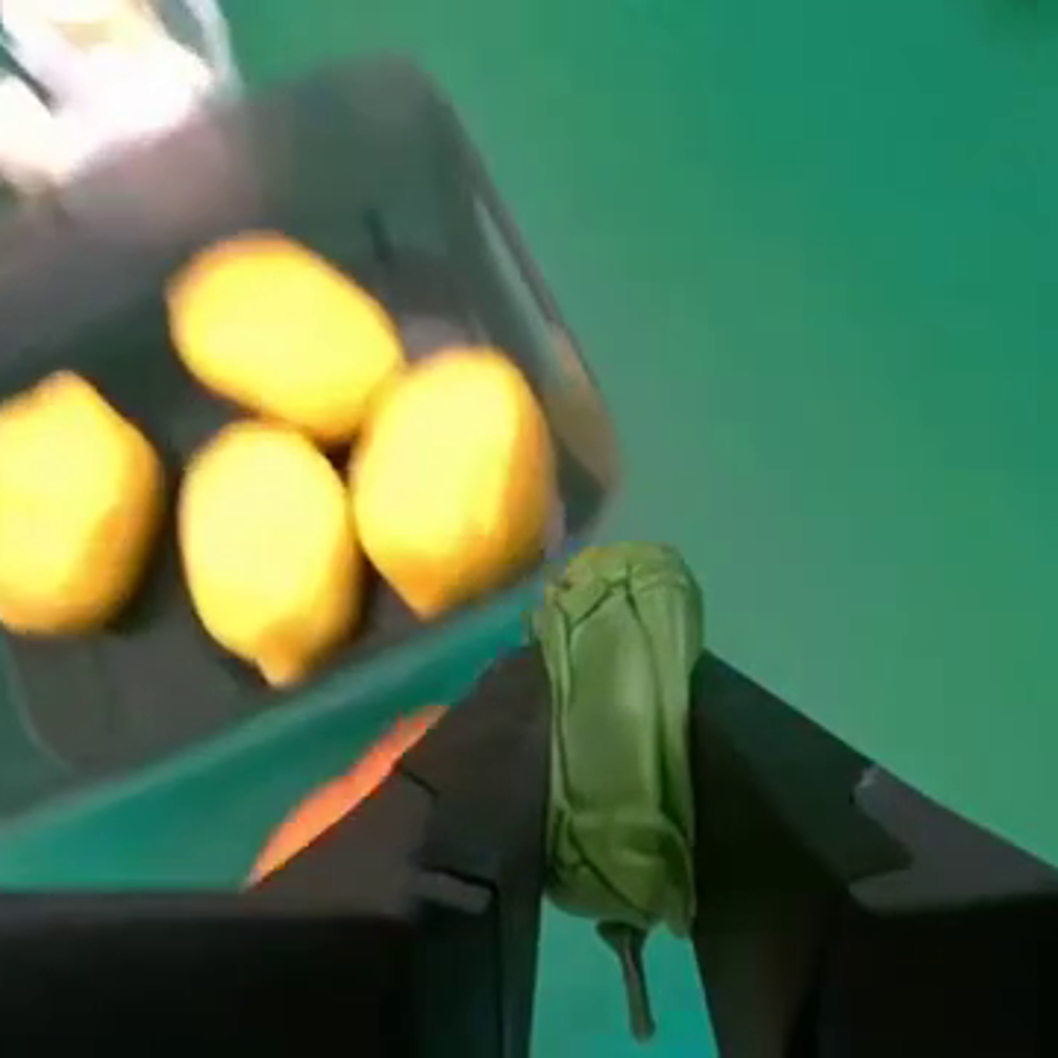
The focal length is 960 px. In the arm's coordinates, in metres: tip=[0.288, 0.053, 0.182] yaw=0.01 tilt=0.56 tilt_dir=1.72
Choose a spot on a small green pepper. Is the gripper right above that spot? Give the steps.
Small green pepper: pixel (615, 739)
Where the gripper would land: (611, 695)
Offset right in the picture ≈ 0.000 m
Offset up in the picture ≈ -0.005 m
Picture right, in the arm's axes = (cos(yaw), sin(yaw)) = (cos(0.01), sin(0.01)) = (1.000, 0.010)
Picture up, in the arm's axes = (-sin(yaw), cos(yaw)) = (-0.010, 1.000)
Move = offset right × picture right + offset up × picture up = 0.000 × (1.000, 0.010) + (-0.005) × (-0.010, 1.000) = (0.000, -0.005) m
Target = tip + move = (0.288, 0.053) + (0.000, -0.005) = (0.288, 0.048) m
Distance to move = √(0.000² + (-0.005)²) = 0.005 m
Lined up (within 0.02 m)? 0.005 < 0.02, so yes
